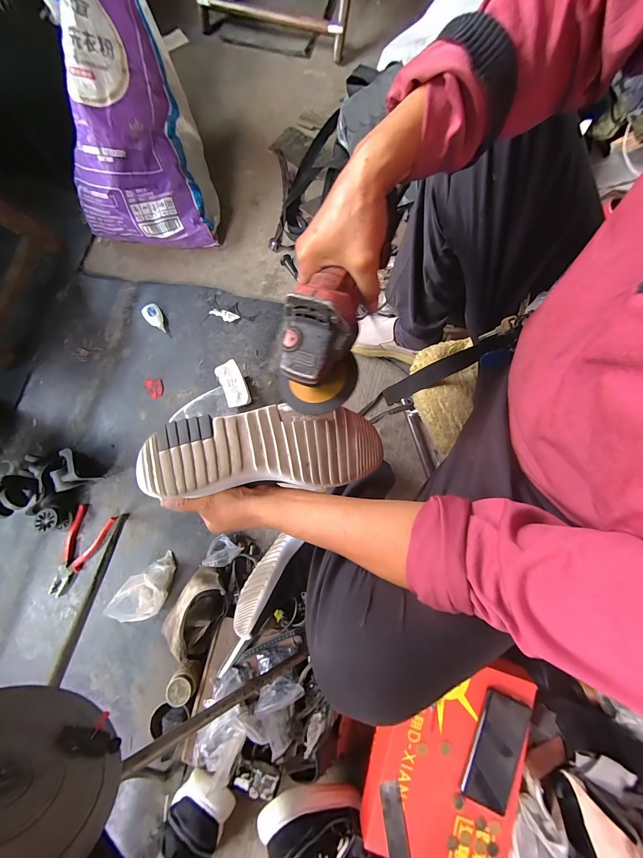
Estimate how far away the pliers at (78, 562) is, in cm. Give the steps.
Opposite edges: (87, 506), (50, 595)
Actual span across the view: about 20.9 cm
Span in pixels = sqrt((87 - 50)^2 + (595 - 506)^2) = 96 px
Focal length: about 300 px
Distance from the camera = focal length * actual span / span in pixels = 300 * 20.9 / 96 = 65.3 cm
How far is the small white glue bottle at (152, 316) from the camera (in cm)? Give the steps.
Opposite edges: (145, 305), (166, 332)
Actual span across the view: about 8.8 cm
Span in pixels = sqrt((166 - 145)^2 + (332 - 305)^2) = 34 px
Distance from the camera = focal length * actual span / span in pixels = 300 * 8.8 / 34 = 77.6 cm
